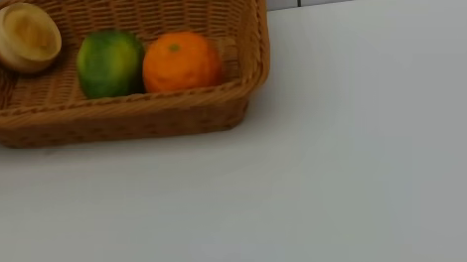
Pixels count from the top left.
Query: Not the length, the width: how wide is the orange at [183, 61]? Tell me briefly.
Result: 0.069 m
